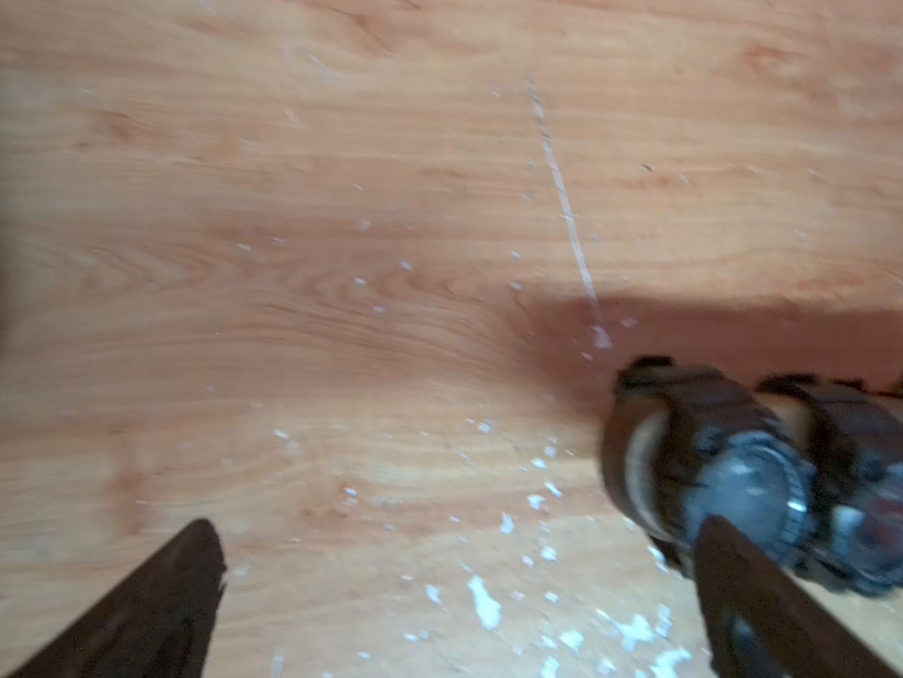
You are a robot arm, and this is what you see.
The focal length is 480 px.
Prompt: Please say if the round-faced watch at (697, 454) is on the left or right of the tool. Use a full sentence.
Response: To line up with the round-faced watch at (697, 454), the gripper must shift right.

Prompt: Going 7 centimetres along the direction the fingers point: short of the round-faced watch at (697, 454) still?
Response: No.

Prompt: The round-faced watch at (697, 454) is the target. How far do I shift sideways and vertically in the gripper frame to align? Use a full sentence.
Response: To center the round-faced watch at (697, 454) on the tool axis, the gripper moves 8.2 centimetres to the right and 3.5 centimetres down.

